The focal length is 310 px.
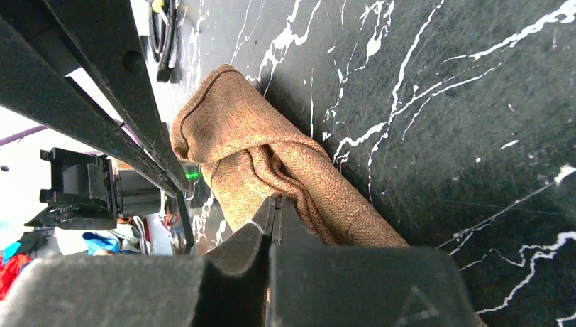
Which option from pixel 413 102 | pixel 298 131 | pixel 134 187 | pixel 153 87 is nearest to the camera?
pixel 413 102

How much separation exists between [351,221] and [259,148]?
60mm

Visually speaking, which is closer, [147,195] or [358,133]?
[358,133]

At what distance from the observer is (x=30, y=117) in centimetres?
9.8

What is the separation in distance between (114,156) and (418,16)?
12.5 cm

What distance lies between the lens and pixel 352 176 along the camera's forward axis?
122 mm

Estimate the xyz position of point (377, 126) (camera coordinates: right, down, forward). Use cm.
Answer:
(3.2, -1.3, 11.0)

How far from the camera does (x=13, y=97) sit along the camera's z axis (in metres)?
0.09

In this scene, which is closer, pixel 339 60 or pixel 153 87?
pixel 339 60

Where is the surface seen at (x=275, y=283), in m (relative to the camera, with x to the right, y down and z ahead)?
(-0.001, 0.012, 0.031)

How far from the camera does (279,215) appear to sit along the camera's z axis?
0.11 m

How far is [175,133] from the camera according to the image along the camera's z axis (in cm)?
18.9

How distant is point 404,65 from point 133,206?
37.4 cm

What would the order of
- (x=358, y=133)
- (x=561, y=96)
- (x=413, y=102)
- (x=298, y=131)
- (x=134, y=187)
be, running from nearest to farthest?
(x=561, y=96) < (x=413, y=102) < (x=358, y=133) < (x=298, y=131) < (x=134, y=187)

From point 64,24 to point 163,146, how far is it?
64 millimetres

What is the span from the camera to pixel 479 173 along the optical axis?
0.266 feet

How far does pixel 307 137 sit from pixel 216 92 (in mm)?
70

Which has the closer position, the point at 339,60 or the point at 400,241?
the point at 400,241

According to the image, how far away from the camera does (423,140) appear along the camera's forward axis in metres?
0.10

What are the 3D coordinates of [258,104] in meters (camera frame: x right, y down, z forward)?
(-0.015, -0.030, 0.156)

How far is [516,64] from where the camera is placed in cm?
7.3

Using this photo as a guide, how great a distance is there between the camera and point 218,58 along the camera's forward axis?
242 mm

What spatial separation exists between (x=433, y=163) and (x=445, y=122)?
0.041 feet
